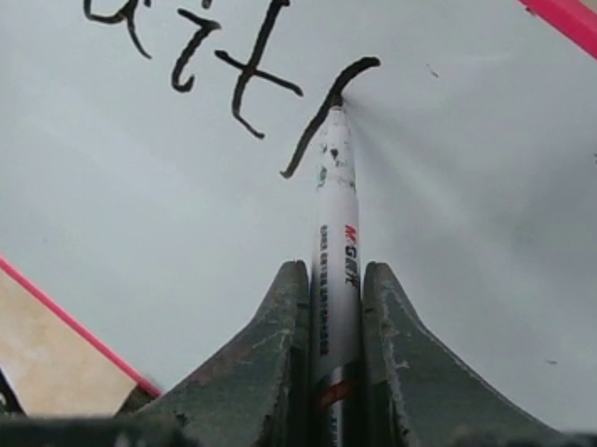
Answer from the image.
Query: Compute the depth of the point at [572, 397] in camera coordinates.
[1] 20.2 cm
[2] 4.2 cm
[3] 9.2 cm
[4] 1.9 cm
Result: [1] 20.2 cm
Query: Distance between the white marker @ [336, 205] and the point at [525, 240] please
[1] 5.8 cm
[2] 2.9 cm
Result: [1] 5.8 cm
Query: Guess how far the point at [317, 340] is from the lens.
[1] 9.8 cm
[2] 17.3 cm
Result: [1] 9.8 cm
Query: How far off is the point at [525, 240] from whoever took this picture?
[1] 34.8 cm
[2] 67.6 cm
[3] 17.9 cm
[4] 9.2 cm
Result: [3] 17.9 cm
